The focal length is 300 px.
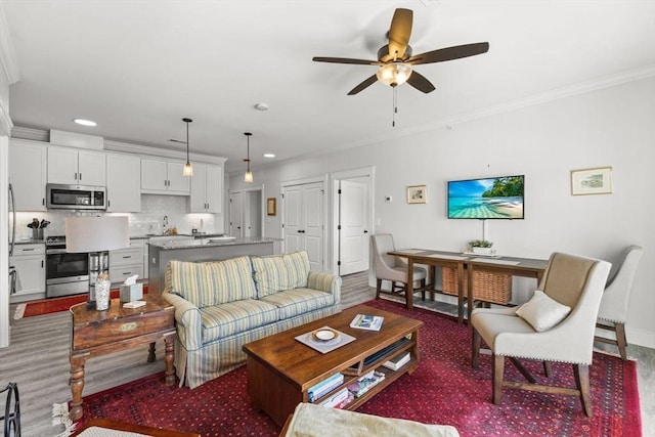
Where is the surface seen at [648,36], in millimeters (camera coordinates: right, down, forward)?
(2452, -1392, 2264)

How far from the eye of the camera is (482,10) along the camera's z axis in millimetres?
1964

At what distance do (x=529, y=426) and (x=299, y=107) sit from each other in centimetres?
360

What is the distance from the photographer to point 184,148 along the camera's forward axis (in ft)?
19.0

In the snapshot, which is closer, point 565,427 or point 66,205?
point 565,427

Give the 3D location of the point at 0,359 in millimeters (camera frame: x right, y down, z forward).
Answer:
(-2836, 1225, 2568)

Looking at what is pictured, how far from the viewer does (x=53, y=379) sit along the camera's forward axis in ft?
7.46

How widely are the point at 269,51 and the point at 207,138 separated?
304 cm

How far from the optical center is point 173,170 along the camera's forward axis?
5844 mm

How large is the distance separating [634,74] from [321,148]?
4.23 meters

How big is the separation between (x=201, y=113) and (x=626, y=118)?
183 inches

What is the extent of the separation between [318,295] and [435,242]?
209 centimetres

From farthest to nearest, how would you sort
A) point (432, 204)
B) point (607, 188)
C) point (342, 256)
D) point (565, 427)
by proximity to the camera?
point (342, 256), point (432, 204), point (607, 188), point (565, 427)

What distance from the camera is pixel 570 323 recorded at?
1.90 m

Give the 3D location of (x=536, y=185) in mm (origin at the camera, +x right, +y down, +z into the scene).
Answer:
(2407, -377, 3406)

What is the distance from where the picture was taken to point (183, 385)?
2180 millimetres

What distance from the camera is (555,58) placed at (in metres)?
2.58

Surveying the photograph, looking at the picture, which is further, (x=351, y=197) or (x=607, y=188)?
(x=351, y=197)

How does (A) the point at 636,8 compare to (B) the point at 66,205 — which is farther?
(B) the point at 66,205

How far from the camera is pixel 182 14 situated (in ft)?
6.52

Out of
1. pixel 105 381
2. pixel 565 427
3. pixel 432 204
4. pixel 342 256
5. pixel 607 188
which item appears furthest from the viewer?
pixel 342 256

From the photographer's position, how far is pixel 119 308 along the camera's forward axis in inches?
83.3

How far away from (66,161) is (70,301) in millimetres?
2186
